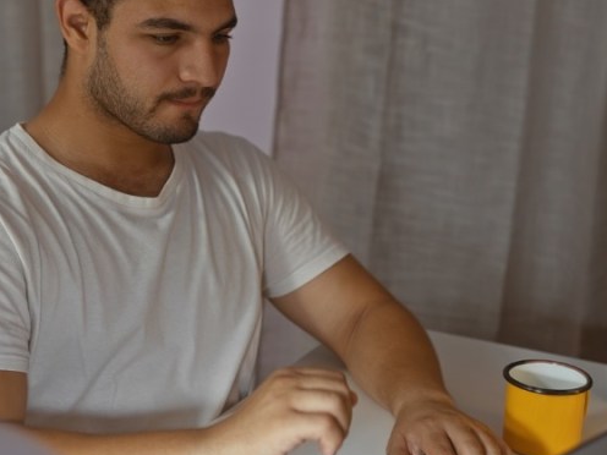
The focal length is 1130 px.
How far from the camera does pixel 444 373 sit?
1.48 meters

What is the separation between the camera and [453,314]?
2181 mm

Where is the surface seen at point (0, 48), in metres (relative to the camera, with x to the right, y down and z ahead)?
(-0.59, -0.35, 2.22)

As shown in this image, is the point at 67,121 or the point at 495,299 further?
the point at 495,299

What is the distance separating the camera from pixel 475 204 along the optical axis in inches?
84.2

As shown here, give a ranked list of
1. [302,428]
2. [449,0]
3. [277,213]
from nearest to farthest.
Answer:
1. [302,428]
2. [277,213]
3. [449,0]

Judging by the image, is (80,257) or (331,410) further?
(80,257)

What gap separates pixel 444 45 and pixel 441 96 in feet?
0.30

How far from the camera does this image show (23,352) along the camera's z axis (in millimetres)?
1170

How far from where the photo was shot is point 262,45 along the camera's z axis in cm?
214

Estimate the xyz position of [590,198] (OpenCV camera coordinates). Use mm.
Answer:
(530, -53, 2087)

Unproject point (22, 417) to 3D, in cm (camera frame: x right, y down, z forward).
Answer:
(-29, 19, 116)

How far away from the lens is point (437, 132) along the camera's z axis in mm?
2117

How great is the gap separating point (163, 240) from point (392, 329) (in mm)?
317

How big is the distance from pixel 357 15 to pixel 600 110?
471 mm

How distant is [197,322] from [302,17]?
0.85m

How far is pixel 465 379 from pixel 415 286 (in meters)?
0.74

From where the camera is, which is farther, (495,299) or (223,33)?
(495,299)

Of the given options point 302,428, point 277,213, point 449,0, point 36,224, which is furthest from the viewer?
point 449,0

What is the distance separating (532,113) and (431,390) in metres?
0.93

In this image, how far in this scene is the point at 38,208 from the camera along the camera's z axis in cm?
129

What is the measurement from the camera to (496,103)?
209 centimetres

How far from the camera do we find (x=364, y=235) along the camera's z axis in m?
2.14
